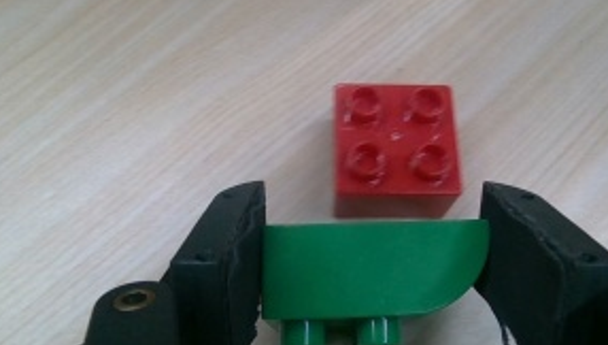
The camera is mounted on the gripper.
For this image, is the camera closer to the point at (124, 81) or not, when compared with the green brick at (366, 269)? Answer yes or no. no
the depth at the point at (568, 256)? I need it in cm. Close to 6.7 cm.
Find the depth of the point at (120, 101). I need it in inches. About 5.8 in.
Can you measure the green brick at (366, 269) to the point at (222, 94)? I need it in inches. The distance is about 3.3 in.
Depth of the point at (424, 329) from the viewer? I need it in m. Looks like 0.117 m.
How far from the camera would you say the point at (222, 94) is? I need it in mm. 148 mm, roughly.
